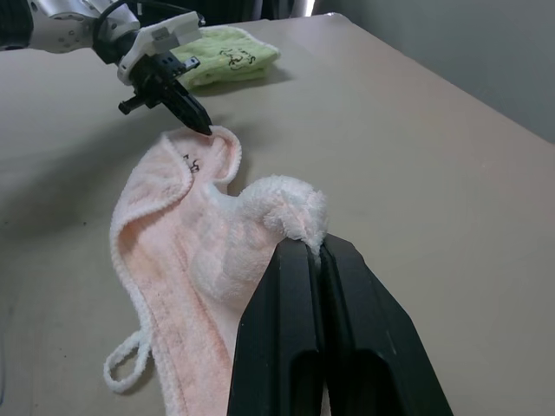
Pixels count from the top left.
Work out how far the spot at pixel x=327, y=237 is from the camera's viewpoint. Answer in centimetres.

The spot at pixel x=327, y=237 sits about 8.7 centimetres away.

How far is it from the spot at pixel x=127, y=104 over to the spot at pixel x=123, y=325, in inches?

Around 9.4 inches, point to point.

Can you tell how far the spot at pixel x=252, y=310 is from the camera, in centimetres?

Looks like 6.7 centimetres.

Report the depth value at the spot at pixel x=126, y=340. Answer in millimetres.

Depth: 254 millimetres.

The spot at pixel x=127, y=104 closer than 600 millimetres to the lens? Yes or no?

Yes.

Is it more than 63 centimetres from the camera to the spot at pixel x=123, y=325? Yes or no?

No.

